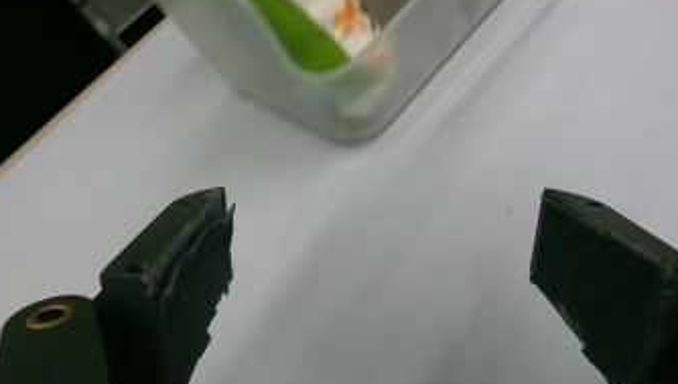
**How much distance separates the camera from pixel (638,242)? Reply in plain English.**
The z-distance from the camera to pixel (638,242) is 7 cm.

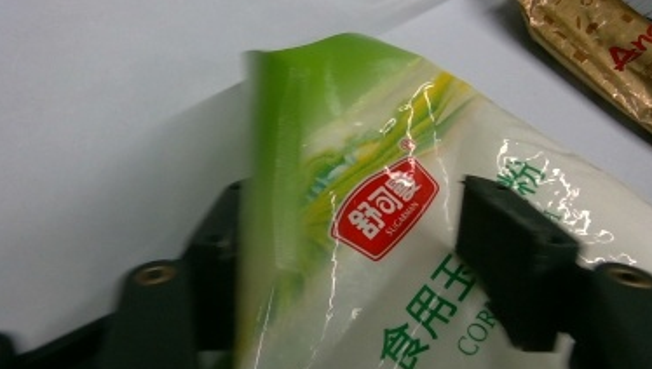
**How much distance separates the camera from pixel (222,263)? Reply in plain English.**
The z-distance from the camera to pixel (222,263) is 7 cm.

